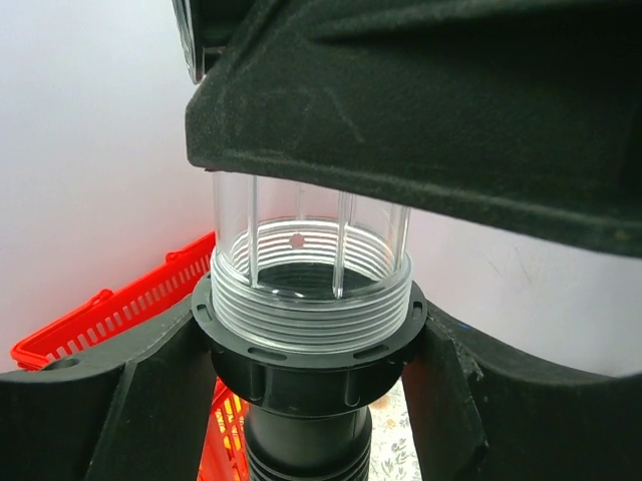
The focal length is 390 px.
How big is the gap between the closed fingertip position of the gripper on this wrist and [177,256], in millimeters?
631

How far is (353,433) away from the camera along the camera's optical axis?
0.391 ft

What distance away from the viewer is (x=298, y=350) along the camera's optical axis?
3.64 inches

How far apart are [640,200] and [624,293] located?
27.16 inches

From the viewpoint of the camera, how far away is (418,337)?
0.108m

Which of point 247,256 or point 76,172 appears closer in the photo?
point 247,256

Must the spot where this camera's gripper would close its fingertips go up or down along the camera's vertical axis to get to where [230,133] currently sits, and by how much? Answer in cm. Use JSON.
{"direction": "up", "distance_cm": 3.8}

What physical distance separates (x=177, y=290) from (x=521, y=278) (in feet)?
1.956

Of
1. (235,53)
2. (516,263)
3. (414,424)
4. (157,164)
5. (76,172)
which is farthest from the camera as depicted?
(157,164)

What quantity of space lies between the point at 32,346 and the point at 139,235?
243 millimetres

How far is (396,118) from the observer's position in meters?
0.054

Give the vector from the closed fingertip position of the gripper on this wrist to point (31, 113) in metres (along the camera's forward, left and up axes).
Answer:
(0.372, 0.377, 0.193)

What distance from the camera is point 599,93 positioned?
41mm

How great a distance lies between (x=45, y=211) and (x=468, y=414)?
2.081 ft

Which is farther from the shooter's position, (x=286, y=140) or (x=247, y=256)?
(x=247, y=256)

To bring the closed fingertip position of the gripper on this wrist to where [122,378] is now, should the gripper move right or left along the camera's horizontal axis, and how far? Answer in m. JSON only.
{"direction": "left", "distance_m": 0.032}

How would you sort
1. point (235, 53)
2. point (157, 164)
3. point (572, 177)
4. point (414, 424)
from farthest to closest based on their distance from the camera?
point (157, 164)
point (414, 424)
point (235, 53)
point (572, 177)

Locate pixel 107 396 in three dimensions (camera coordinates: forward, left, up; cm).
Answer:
(6.4, 3.4, -2.5)

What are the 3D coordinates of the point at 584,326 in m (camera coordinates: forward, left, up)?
(0.617, -0.431, -0.130)

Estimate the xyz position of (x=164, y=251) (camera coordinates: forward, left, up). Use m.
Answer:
(0.741, 0.281, -0.013)

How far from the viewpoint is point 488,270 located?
65.2cm

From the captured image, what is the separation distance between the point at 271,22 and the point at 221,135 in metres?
0.021

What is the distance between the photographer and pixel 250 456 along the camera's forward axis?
0.128 metres

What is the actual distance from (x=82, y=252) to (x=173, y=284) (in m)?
0.162

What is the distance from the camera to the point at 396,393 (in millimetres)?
669

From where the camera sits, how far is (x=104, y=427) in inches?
2.48

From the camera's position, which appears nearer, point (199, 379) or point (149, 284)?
point (199, 379)
